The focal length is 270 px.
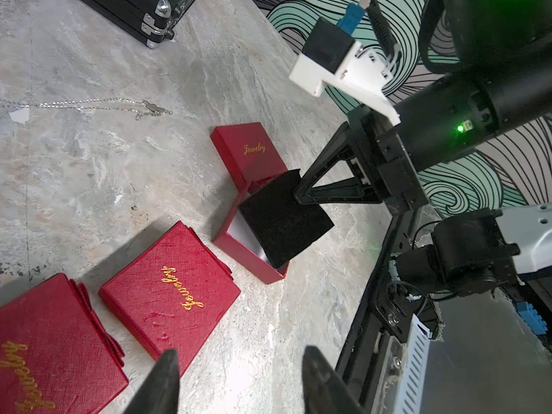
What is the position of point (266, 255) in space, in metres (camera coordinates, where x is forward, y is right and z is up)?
(0.280, -0.011, -0.047)

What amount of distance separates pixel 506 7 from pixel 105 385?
1.059 feet

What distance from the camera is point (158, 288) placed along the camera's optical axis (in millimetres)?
206

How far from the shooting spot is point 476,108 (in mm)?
219

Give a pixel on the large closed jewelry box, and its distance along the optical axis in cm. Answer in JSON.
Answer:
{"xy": [3, 361], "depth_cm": 13.7}

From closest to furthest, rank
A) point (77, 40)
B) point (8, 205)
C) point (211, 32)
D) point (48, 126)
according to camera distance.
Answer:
point (8, 205) < point (48, 126) < point (77, 40) < point (211, 32)

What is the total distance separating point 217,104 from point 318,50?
222mm

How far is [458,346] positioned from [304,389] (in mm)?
521

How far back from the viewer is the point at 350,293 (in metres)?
0.40

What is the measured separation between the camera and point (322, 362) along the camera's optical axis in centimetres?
8.6

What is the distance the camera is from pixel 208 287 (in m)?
0.23

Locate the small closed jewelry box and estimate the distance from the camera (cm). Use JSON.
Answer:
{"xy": [169, 290], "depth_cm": 21.1}

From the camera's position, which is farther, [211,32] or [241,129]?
[211,32]

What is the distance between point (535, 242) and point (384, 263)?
0.565 ft

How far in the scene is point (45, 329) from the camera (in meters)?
0.15

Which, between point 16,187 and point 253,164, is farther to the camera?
point 253,164

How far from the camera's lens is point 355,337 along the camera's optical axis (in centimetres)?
36.6

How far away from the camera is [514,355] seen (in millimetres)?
607

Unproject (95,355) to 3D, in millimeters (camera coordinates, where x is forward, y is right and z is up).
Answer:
(165, -118, -91)
